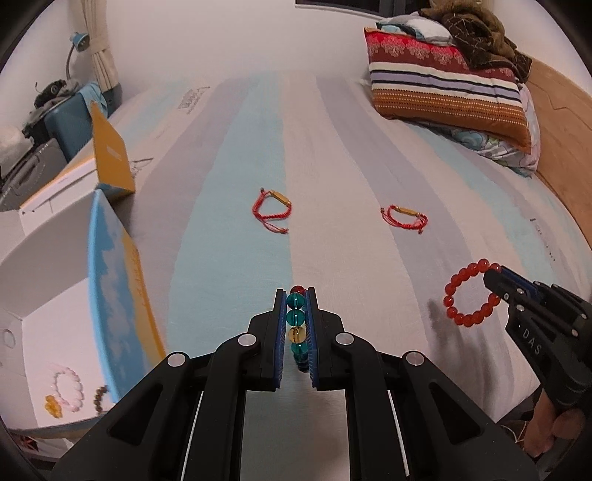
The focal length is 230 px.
How far away from the viewer does the spot at pixel (260, 211) sit in m?
Roughly 0.331 m.

Distance of the spot at pixel (480, 214) from camera < 0.16 m? Answer yes or no.
No.

How far off is the spot at pixel (260, 211) from the spot at pixel (377, 198) in m?
Roughly 0.194 m.

Range to the spot at pixel (128, 265) in m?
Roughly 0.208 m.

Which one is less deep in the scene, the spot at pixel (377, 198) or the spot at pixel (253, 282)?
The spot at pixel (253, 282).

